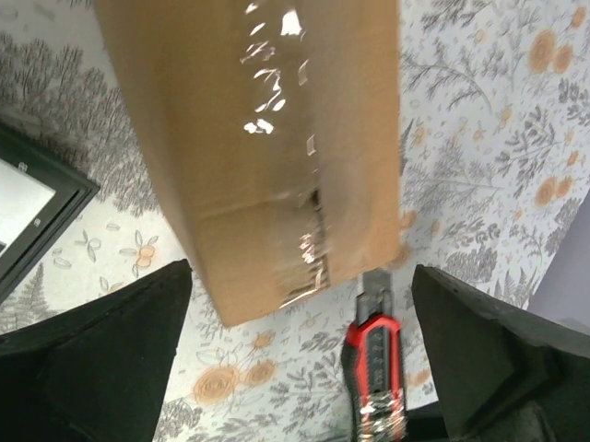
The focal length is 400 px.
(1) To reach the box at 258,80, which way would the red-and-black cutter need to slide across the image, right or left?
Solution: Left
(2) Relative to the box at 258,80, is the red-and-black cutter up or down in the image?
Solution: Down
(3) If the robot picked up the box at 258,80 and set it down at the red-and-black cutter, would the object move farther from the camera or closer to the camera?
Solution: Farther
